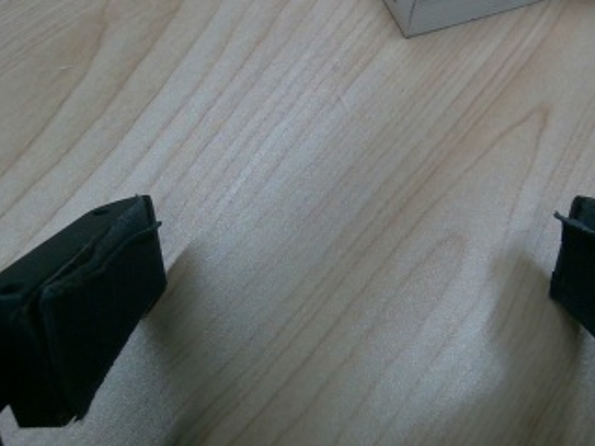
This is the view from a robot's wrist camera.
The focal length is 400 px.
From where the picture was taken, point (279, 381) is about 8.8 cm away.
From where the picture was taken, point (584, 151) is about 10.5 cm away.
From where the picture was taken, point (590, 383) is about 8.3 cm away.
